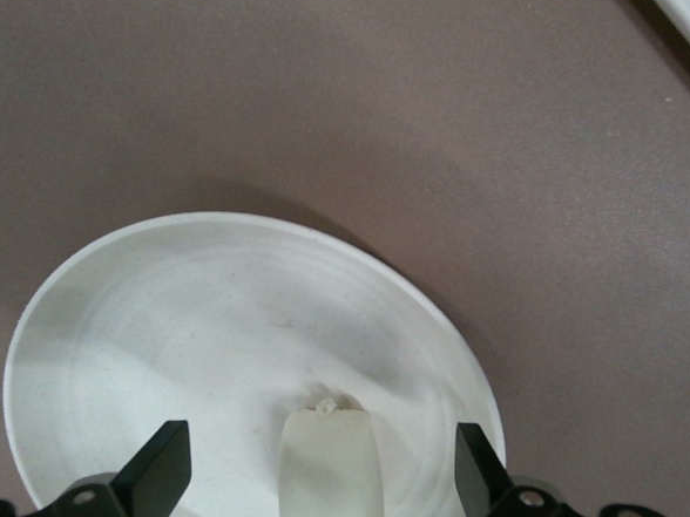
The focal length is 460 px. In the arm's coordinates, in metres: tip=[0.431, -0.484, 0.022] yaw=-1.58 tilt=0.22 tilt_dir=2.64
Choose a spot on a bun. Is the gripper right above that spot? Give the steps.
Bun: pixel (330, 480)
Where the gripper would land: (325, 439)
Offset right in the image ~ 0.003 m
Offset up in the image ~ -0.010 m
Image right, in the arm's axes = (cos(yaw), sin(yaw)) = (cos(-1.58), sin(-1.58)) = (-0.009, -1.000)
Image up, in the arm's axes = (-sin(yaw), cos(yaw)) = (1.000, -0.009)
Move = offset right * image right + offset up * image up = 0.003 * (-0.009, -1.000) + (-0.010) * (1.000, -0.009) = (-0.010, -0.003) m
New position = tip + move = (0.431, -0.484) + (-0.010, -0.003) = (0.421, -0.487) m
Distance to move = sqrt((-0.010)**2 + (-0.003)**2) = 0.010 m
Lined up (within 0.02 m)? 0.010 < 0.02, so yes
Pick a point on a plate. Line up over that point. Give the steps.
Plate: pixel (208, 333)
Where the gripper would land: (325, 439)
Offset right in the image ~ -0.050 m
Offset up in the image ~ 0.034 m
Image right, in the arm's axes = (cos(yaw), sin(yaw)) = (cos(-1.58), sin(-1.58)) = (-0.009, -1.000)
Image up, in the arm's axes = (-sin(yaw), cos(yaw)) = (1.000, -0.009)
Move = offset right * image right + offset up * image up = -0.050 * (-0.009, -1.000) + 0.034 * (1.000, -0.009) = (0.034, 0.050) m
New position = tip + move = (0.431, -0.484) + (0.034, 0.050) = (0.465, -0.434) m
Distance to move = sqrt(0.034**2 + 0.050**2) = 0.060 m
Lined up already (within 0.02 m)? 0.060 >= 0.02, so no
